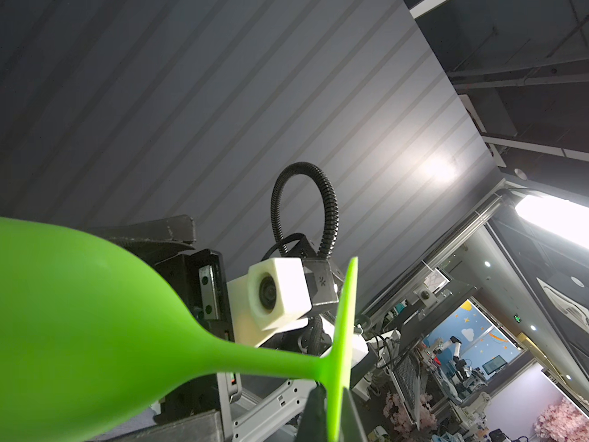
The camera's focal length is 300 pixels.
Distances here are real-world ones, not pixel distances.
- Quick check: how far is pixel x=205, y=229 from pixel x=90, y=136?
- 27.6 cm
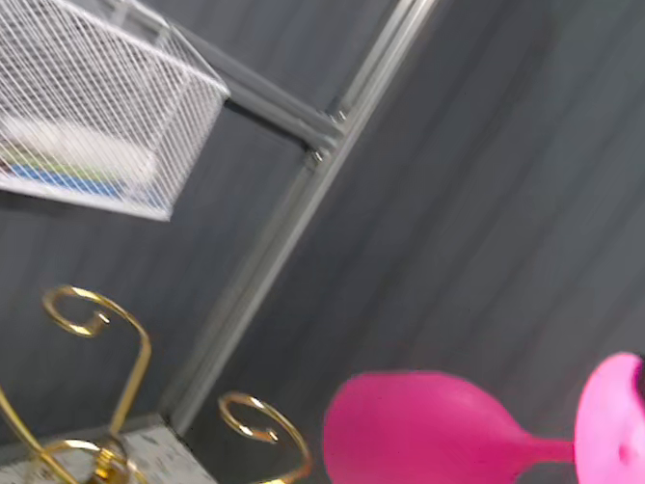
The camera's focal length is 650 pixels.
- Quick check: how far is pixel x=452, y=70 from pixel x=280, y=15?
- 25.6 cm
